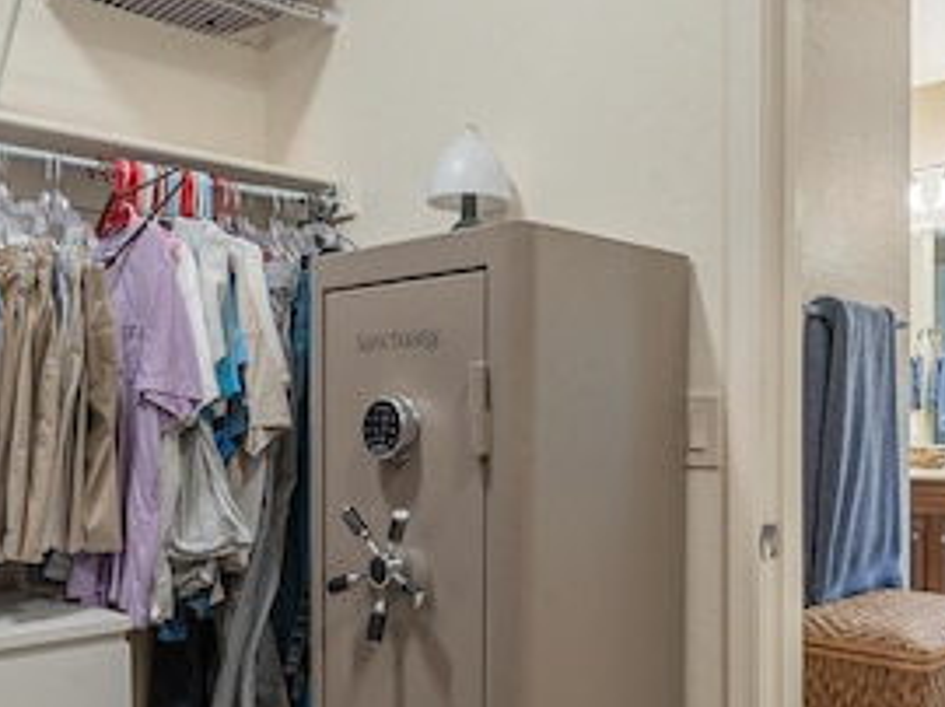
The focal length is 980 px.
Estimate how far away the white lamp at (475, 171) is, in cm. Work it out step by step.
Opposite edges: (449, 140), (504, 213)
Actual span ≈ 17.0 cm
Apparent span = √((504 − 449)² + (213 − 140)²) = 91 px
Depth = focal length × actual span / apparent span = 980 × 17.0 / 91 = 183.1 cm
